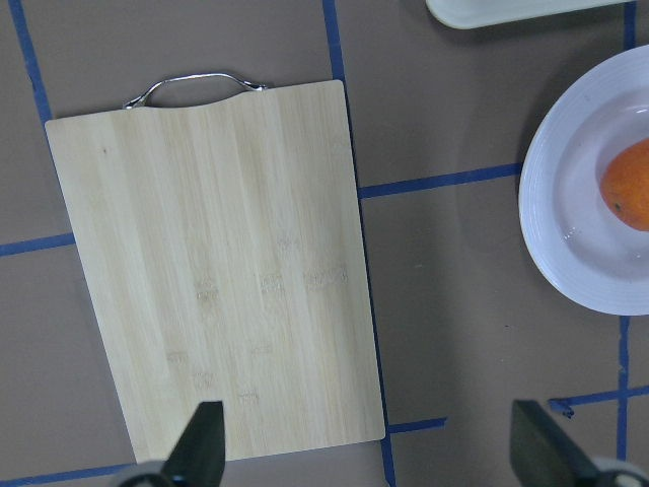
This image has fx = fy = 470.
What's the range from the camera to the spot at 527,18? Report lengths in millimetres.
377
Camera distance of the spot at 169,249? Report lengths in millimetres.
402
Is distance camera to the spot at 106,215 smaller than 200 millimetres? Yes or no?
No.
please estimate depth for the spot at 126,314
Report lengths in millimetres.
415
